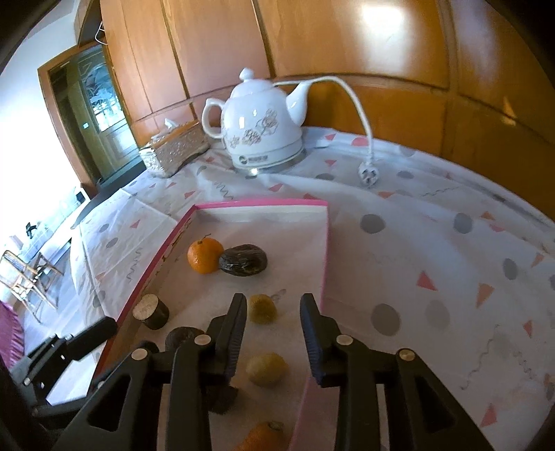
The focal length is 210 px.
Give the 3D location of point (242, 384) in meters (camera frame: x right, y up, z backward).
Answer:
(-0.024, -0.110, -0.137)

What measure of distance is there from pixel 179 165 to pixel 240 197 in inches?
11.76

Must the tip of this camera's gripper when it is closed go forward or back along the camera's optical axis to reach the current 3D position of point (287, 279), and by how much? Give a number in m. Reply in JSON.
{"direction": "forward", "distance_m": 0.070}

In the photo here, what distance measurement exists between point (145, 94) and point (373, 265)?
1122 millimetres

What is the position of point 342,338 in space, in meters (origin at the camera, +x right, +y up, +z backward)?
(0.029, -0.040, -0.078)

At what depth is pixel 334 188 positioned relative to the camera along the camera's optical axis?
274mm

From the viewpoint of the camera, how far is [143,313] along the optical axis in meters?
0.17

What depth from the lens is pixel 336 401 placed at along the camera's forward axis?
11.7cm

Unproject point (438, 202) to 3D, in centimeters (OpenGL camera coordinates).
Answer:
(23.8, 5.6, -23.5)

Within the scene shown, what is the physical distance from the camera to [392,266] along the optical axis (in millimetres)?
187

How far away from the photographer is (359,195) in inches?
10.00

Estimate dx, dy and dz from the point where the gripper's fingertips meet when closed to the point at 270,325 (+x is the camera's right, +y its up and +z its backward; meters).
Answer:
(-0.003, -0.034, -0.041)

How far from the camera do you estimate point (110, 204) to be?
0.46 meters

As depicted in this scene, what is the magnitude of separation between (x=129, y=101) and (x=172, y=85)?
1.860 ft

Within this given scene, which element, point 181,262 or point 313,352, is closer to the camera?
point 313,352

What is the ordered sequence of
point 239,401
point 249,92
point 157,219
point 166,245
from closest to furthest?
point 239,401 < point 166,245 < point 249,92 < point 157,219

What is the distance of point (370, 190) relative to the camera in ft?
0.91

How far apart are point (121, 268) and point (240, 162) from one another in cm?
27.4

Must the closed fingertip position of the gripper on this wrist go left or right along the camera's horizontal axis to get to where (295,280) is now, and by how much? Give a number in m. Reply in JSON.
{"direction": "right", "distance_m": 0.020}

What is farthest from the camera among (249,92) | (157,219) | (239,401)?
(157,219)

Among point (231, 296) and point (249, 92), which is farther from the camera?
point (249, 92)

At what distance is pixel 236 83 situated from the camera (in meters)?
0.45

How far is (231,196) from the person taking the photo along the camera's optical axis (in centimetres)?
31.6

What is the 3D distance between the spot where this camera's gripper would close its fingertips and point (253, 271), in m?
0.06

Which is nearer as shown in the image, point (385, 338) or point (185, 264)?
point (385, 338)

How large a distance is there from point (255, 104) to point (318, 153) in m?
0.16

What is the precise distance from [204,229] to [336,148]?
291mm
